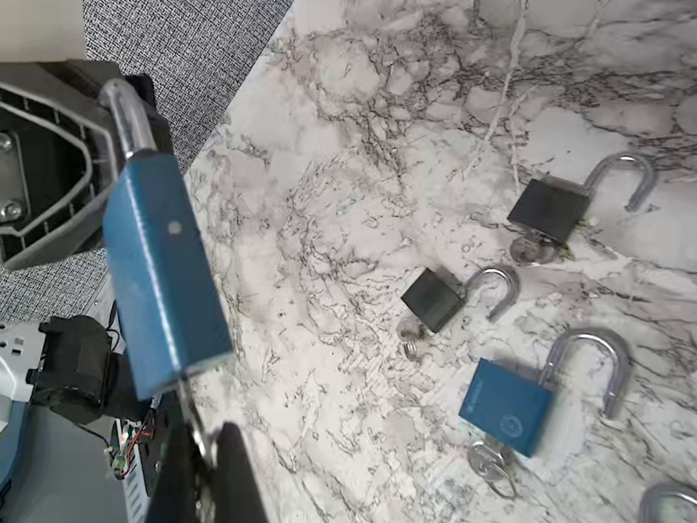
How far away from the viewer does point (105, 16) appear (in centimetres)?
54.4

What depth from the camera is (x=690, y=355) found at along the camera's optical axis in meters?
0.268

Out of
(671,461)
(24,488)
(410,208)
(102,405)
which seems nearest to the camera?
(671,461)

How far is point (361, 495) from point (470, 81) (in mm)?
300

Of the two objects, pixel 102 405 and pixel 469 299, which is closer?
pixel 469 299

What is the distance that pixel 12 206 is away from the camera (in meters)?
0.124

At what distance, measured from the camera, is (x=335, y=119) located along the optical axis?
18.82 inches

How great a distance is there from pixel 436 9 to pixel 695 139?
0.774 feet

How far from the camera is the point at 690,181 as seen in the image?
28.8 centimetres

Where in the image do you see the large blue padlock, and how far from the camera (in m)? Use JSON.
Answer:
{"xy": [163, 275], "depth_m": 0.082}

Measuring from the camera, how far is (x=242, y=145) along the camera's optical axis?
57.9 centimetres

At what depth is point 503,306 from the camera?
0.317 meters

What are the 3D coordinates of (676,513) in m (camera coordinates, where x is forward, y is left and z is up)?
(0.256, -0.130, -0.096)

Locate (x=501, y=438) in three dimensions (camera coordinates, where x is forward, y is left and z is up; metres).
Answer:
(0.287, -0.074, -0.085)

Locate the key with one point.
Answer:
(190, 405)

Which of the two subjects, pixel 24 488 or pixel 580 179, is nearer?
pixel 580 179

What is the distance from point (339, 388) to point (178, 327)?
30.1 centimetres

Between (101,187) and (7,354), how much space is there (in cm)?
38.8

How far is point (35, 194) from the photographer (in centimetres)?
12.6
